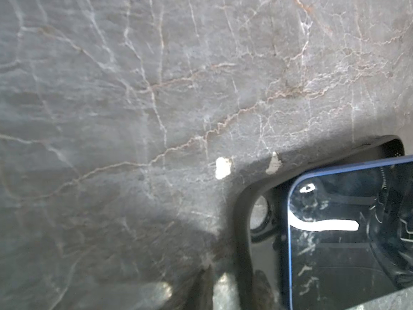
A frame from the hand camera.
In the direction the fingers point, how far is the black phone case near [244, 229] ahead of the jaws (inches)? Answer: 0.5 in or so.
